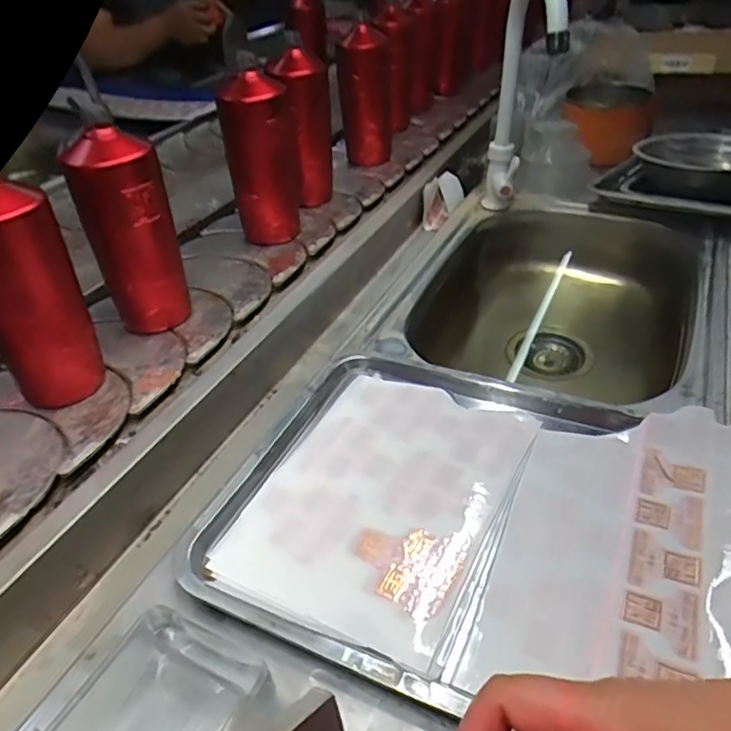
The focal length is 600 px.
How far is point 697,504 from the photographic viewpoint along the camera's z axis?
43.7 cm

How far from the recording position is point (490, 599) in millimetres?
391

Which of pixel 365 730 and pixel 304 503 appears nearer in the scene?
pixel 365 730

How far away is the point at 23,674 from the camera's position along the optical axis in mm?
406

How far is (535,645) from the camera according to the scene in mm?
362

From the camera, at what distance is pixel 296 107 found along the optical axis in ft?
2.510

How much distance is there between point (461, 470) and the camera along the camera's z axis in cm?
48.3

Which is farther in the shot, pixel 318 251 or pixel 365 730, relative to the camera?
pixel 318 251

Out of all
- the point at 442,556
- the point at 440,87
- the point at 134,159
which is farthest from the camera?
the point at 440,87

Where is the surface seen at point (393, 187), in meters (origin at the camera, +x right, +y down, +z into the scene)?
(0.042, -0.267, 0.896)

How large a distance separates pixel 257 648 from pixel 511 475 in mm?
229

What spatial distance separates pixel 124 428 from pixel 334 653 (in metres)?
0.272

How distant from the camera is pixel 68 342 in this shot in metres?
0.516

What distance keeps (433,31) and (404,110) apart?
21.2 cm

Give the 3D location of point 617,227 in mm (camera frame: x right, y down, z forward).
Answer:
(357, -196, 843)

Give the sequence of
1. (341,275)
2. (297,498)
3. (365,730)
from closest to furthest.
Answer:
1. (365,730)
2. (297,498)
3. (341,275)

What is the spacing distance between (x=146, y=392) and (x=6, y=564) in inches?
7.29

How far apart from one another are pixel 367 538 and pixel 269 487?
91 millimetres

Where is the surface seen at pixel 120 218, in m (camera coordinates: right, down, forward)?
(-0.227, -0.136, 0.550)

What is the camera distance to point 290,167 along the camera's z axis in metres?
0.760

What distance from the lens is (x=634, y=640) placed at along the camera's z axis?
0.362m

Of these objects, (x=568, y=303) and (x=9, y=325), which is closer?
(x=9, y=325)

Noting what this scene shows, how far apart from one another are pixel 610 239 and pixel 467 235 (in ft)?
0.685
